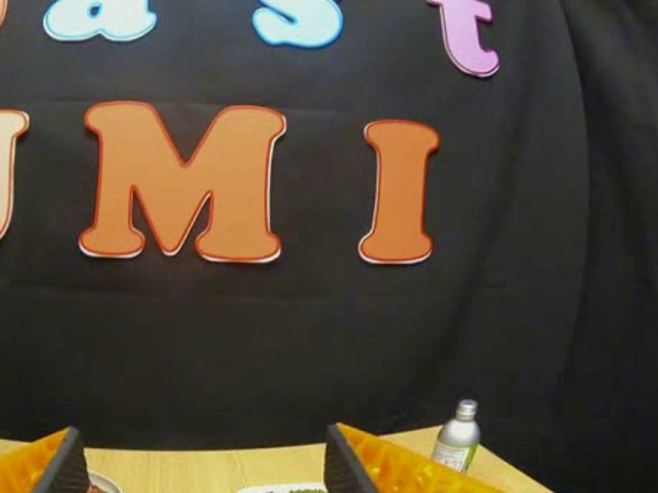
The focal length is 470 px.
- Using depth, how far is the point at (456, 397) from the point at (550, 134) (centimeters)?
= 70.3
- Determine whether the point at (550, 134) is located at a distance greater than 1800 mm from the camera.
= no
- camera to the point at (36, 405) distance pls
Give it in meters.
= 0.696
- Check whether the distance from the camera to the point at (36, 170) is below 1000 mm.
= yes
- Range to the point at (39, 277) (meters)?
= 0.694
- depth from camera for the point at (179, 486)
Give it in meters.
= 0.585
